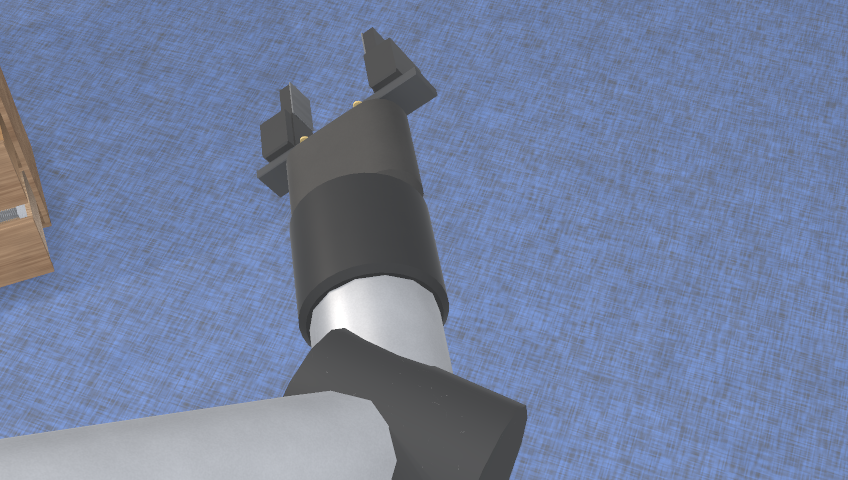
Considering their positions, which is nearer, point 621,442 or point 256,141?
point 621,442

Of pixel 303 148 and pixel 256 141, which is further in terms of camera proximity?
pixel 256 141

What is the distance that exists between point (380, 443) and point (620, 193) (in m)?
1.704

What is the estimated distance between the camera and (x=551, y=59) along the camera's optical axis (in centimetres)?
229.8

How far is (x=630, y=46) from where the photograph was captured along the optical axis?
231.9cm

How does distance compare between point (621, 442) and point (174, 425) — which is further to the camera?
point (621, 442)

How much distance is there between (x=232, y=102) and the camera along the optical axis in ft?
7.320

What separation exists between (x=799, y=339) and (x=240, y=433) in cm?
164.9

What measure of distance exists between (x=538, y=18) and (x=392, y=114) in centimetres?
183.0

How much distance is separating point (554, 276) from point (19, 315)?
2.846ft

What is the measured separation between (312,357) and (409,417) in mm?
45

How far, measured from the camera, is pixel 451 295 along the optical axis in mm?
1970

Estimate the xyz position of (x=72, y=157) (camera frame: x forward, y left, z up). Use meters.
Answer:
(2.150, 0.623, 0.146)

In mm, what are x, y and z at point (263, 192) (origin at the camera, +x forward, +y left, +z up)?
(2102, 278, 82)

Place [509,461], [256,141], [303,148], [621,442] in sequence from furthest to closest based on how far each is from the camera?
[256,141], [621,442], [303,148], [509,461]

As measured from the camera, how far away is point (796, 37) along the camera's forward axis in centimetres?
233.4

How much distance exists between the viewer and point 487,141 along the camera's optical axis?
2173mm

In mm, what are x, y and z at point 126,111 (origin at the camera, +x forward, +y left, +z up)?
(2218, 544, 235)

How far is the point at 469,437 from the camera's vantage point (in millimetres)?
443

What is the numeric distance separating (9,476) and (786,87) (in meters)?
2.089

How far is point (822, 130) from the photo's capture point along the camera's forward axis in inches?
86.14

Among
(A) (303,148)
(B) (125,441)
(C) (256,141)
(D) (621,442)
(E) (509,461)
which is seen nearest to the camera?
(B) (125,441)

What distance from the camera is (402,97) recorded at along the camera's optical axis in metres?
0.604
